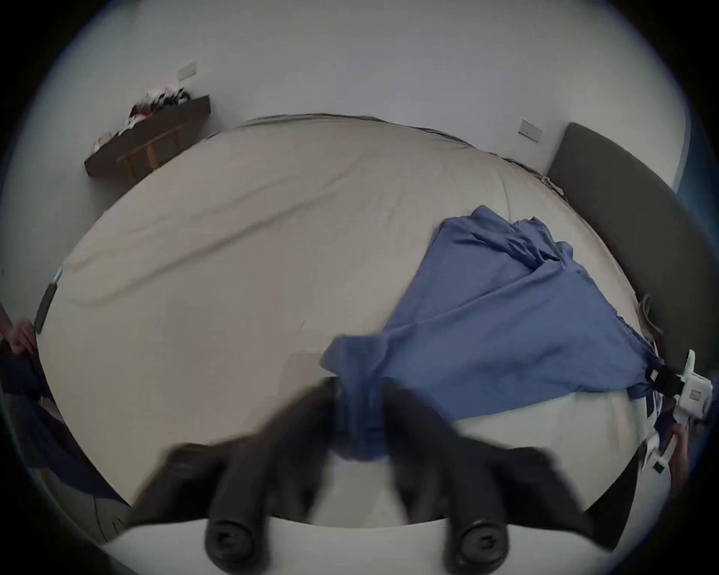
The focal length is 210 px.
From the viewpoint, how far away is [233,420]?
0.132 m

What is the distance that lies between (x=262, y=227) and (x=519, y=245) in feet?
1.335

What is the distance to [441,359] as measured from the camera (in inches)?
6.59

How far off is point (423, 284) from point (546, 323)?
0.175m

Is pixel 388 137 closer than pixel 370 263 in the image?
No

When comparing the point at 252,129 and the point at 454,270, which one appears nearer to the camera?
the point at 454,270

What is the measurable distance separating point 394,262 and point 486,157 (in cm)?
99.7

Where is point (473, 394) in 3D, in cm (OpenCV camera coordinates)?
(9.9, 9.3, 15.5)

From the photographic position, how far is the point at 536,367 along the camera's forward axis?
6.61 inches

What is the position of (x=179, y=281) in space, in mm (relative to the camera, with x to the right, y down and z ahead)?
(-223, -8, 202)

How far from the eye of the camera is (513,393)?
15.4 cm

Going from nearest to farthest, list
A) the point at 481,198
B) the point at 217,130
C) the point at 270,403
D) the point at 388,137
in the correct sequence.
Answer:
the point at 270,403, the point at 481,198, the point at 388,137, the point at 217,130

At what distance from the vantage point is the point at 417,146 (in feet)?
2.109

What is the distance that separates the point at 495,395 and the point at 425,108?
4.299 feet

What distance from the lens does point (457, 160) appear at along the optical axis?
0.613 meters

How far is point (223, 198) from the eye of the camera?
0.318 m

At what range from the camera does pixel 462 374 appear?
16.2 cm

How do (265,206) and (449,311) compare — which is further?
(265,206)

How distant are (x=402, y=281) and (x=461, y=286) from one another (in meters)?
0.075

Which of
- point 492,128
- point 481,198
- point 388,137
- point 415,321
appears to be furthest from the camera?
point 492,128

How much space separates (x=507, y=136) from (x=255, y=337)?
1.530m

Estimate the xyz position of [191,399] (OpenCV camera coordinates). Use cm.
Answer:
(-14.9, 9.9, 13.2)

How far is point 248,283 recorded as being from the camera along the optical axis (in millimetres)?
214
